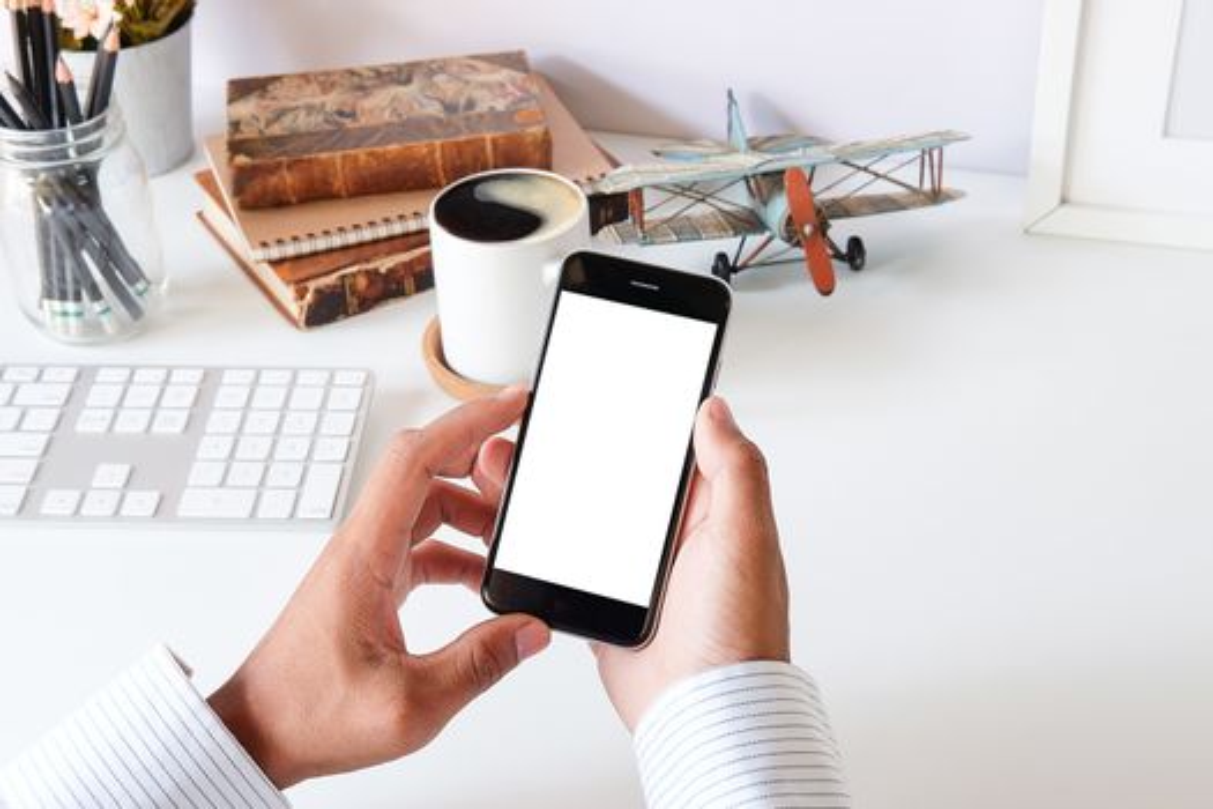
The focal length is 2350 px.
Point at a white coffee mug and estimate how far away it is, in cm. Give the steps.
Position in the image: (500, 287)
Edges: (467, 377), (544, 172)
Size in the image = √((544 - 467)² + (377 - 172)²) = 219 px
Physical size ≈ 10.1 cm
Distance from the camera = focal length · physical size / size in the image = 2350 · 10.1 / 219 = 108.4 cm
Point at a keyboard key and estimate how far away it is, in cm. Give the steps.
Position in the image: (216, 502)
Edges: (179, 505), (255, 498)
Size in the image = √((255 - 179)² + (505 - 498)²) = 76 px
Physical size ≈ 3.4 cm
Distance from the camera = focal length · physical size / size in the image = 2350 · 3.4 / 76 = 105.1 cm
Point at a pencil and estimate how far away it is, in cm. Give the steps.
Position in the image: (102, 75)
Edges: (91, 119), (114, 26)
Size in the image = √((114 - 91)² + (119 - 26)²) = 96 px
Physical size ≈ 4.5 cm
Distance from the camera = focal length · physical size / size in the image = 2350 · 4.5 / 96 = 110.2 cm
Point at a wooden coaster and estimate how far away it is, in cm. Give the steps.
Position in the image: (447, 370)
Edges: (421, 338), (477, 398)
Size in the image = √((477 - 421)² + (398 - 338)²) = 82 px
Physical size ≈ 3.9 cm
Distance from the camera = focal length · physical size / size in the image = 2350 · 3.9 / 82 = 111.8 cm
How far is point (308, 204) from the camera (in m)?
1.188
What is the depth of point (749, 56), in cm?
126.0
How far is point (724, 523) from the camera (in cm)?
90.8
